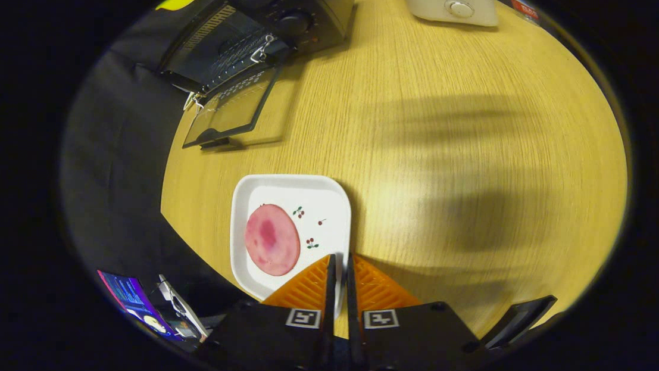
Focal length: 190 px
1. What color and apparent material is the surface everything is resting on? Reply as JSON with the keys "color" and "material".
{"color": "light yellowish-brown", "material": "wood or wood-look"}
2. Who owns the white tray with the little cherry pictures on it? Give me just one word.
Unknown
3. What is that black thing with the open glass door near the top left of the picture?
It looks like a small toaster oven with its door open.
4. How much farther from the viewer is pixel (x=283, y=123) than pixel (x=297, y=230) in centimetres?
The camera's distance to pixel (x=283, y=123) is greater than its distance to pixel (x=297, y=230) by 5 cm.
